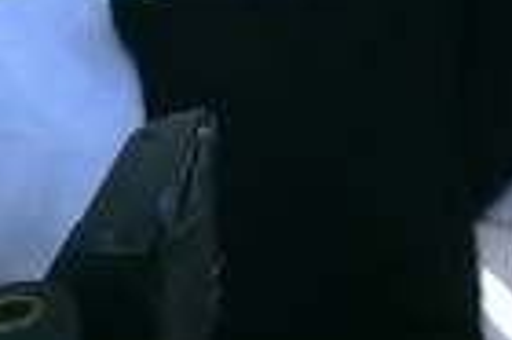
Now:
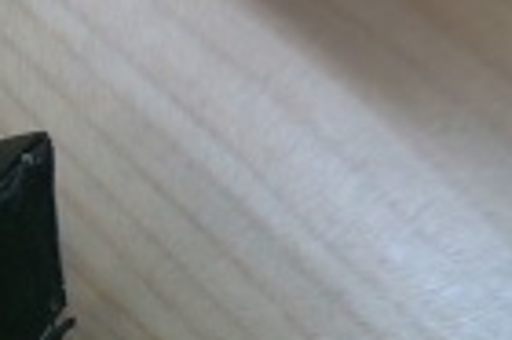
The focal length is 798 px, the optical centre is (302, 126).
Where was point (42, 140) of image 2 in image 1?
on the gripper
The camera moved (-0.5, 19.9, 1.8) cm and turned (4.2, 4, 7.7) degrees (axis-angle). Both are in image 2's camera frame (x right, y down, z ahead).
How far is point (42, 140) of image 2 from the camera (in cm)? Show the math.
Same point in image 1: it moves with the camera, so can't triangulate
Depth ≈ 8.8 cm
